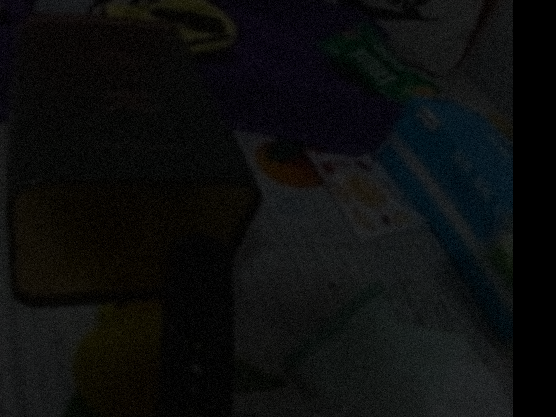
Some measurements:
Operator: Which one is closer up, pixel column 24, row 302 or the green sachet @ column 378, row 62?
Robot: pixel column 24, row 302
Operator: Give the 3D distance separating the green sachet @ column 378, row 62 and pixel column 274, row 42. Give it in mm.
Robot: Close to 98 mm.
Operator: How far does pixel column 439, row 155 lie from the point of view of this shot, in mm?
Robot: Close to 287 mm.
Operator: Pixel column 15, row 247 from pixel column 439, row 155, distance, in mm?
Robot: Just about 246 mm.
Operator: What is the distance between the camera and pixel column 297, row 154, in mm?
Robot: 295 mm, roughly.
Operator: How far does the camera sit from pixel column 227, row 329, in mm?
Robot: It's roughly 133 mm from the lens.
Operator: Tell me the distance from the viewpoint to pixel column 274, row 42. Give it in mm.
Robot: It's about 397 mm away.
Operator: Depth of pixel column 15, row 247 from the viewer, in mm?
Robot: It's 136 mm away.
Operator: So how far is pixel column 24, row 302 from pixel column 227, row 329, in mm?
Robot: Roughly 79 mm in a straight line.
